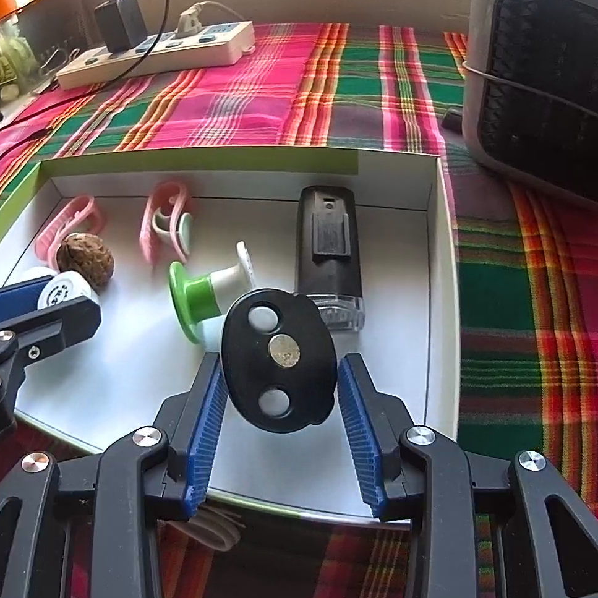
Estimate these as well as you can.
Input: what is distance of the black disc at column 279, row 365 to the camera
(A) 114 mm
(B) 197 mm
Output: A
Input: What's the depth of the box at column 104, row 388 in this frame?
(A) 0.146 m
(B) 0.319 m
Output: A
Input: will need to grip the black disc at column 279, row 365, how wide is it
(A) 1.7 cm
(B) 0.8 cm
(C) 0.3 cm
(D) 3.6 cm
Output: D
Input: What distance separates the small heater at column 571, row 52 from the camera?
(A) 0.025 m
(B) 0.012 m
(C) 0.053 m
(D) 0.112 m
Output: D
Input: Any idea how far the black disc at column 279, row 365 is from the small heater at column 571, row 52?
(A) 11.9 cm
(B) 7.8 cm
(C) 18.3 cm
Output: C
